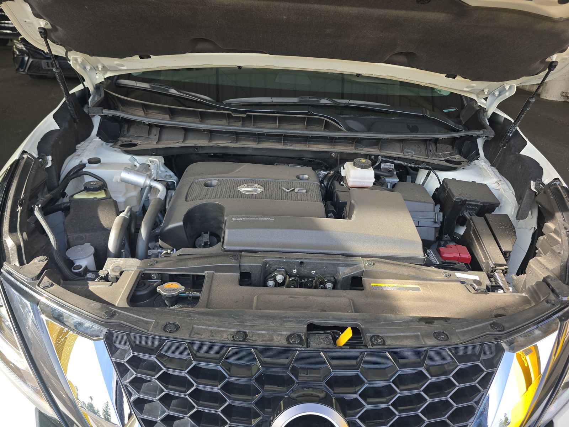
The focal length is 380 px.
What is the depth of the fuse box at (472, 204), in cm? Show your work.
Edge pixels: (437, 202), (500, 202)
Actual size ≈ 19.0 cm
Size in pixels = 500 - 437 = 63 px
Distance from the camera = focal length * actual size / size in pixels = 380 * 19.0 / 63 = 114.6 cm
